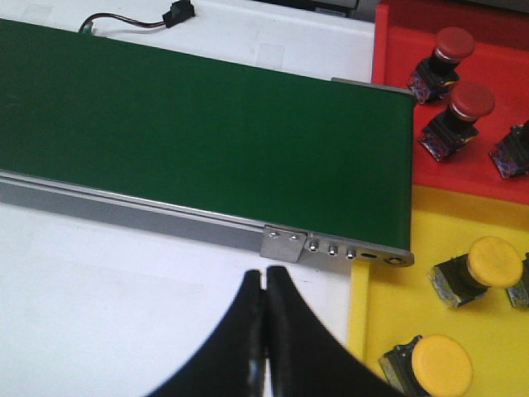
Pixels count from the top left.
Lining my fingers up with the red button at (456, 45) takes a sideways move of 7.2 inches to the right.
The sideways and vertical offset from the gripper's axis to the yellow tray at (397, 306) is 4.5 inches to the right and 5.6 inches down.
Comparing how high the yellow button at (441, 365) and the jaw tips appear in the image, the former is lower.
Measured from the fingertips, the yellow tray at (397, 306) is 10.3 inches away.
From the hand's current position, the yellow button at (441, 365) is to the right.
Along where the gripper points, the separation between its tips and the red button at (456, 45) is 12.2 inches.
